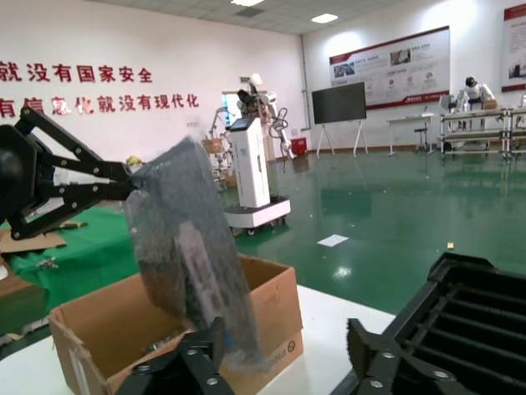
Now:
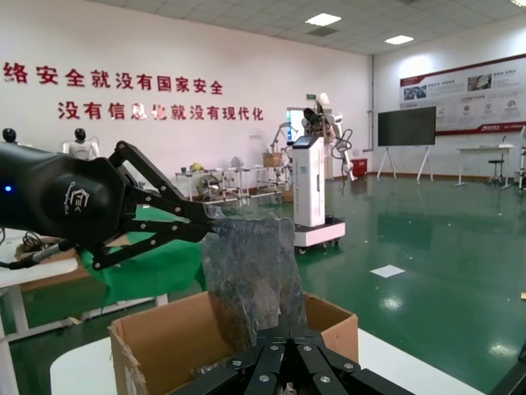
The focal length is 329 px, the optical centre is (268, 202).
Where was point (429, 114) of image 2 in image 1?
[358, 89]
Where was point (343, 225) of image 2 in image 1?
[288, 202]
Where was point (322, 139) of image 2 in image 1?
[258, 119]
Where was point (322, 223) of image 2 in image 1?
[267, 202]
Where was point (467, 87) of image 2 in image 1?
[390, 62]
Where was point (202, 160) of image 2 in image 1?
[139, 153]
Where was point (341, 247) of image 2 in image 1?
[288, 224]
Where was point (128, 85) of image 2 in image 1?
[43, 77]
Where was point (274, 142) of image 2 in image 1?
[213, 128]
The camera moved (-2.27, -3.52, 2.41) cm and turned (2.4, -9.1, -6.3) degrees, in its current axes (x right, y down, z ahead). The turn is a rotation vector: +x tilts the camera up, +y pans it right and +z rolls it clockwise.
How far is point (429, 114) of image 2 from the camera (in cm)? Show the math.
Match in image 1: (358, 89)
Lens distortion: small
Corrected for the turn = (358, 89) rotated by (-2.4, 9.1, 6.3) degrees = (428, 112)
Disparity in y = 112 - 114 = -2 px, too small to triangulate
Depth: about 647.9 cm
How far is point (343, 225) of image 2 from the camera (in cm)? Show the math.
Match in image 1: (288, 202)
Lens distortion: small
Corrected for the turn = (288, 202) rotated by (-2.4, 9.1, 6.3) degrees = (340, 221)
Disparity in y = 221 - 225 = -4 px, too small to triangulate
Depth: about 348.8 cm
